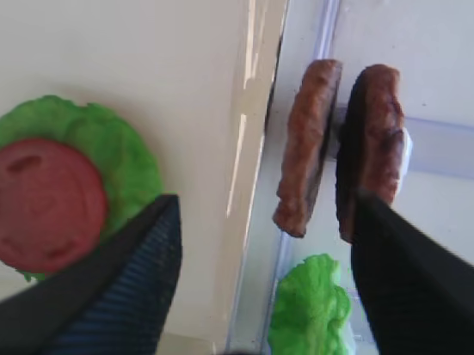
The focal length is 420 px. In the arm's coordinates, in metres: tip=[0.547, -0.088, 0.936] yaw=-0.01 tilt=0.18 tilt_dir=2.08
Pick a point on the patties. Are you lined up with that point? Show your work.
Patties: at (305, 145)
Where the gripper would land: (278, 162)
Offset right in the image: about 0.012 m
Offset up in the image: about 0.009 m
Image right, in the arm's axes = (cos(yaw), sin(yaw)) = (cos(-0.01), sin(-0.01)) = (1.000, -0.010)
Image up, in the arm's axes = (-sin(yaw), cos(yaw)) = (0.010, 1.000)
Move = offset right * image right + offset up * image up = 0.012 * (1.000, -0.010) + 0.009 * (0.010, 1.000) = (0.012, 0.009) m
Goal = tip + move = (0.547, -0.088) + (0.012, 0.009) = (0.559, -0.079) m
Distance to move = sqrt(0.012^2 + 0.009^2) = 0.015 m
Lined up (within 0.02 m)? 0.015 < 0.02, so yes
